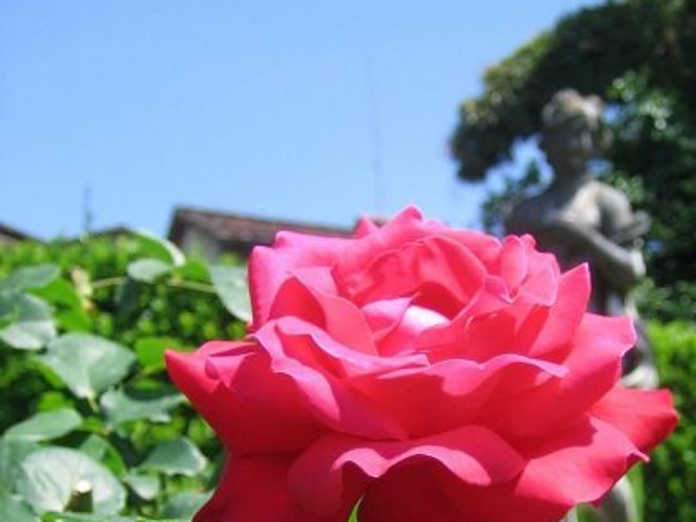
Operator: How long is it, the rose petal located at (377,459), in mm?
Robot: 51 mm
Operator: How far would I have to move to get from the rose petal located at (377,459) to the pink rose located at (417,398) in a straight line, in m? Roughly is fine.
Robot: 0.02 m
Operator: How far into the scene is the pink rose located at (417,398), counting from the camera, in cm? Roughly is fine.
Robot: 45 cm
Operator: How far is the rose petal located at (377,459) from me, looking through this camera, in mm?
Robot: 449 mm
